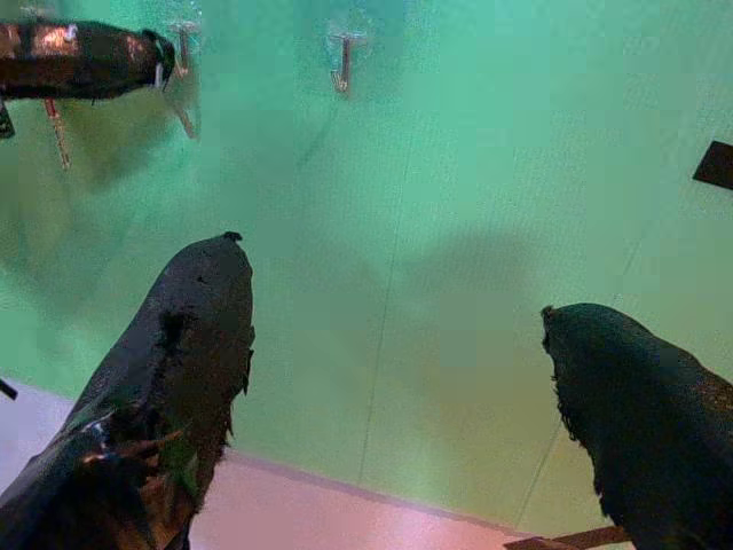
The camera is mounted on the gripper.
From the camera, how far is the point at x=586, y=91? Estimated at 20.7 cm.
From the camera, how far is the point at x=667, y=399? Estimated at 6.7 cm.
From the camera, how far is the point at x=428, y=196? Estimated at 24.6 cm.
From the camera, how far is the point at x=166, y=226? Estimated at 29.5 cm.
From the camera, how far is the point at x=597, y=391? Estimated at 8.2 cm.
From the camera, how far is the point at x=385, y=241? Estimated at 26.3 cm.
